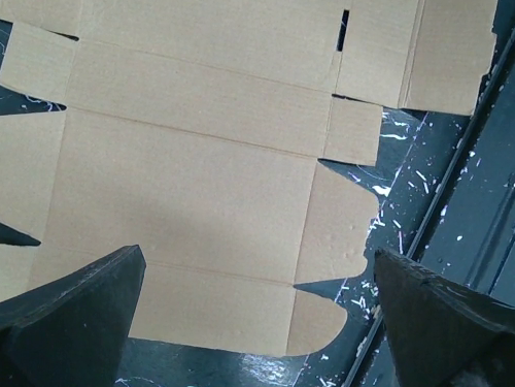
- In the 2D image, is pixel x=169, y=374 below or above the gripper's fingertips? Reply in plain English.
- Pixel x=169, y=374 appears below the gripper's fingertips in the 2D image.
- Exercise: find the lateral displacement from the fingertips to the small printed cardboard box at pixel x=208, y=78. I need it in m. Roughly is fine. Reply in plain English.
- The left-right offset of the small printed cardboard box at pixel x=208, y=78 with respect to the end effector is 0.04 meters to the left.
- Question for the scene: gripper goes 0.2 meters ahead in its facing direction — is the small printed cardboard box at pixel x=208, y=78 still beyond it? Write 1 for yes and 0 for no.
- 0
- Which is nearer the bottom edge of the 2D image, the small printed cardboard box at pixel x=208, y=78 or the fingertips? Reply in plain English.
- The fingertips are nearer the bottom of the 2D image than the small printed cardboard box at pixel x=208, y=78.
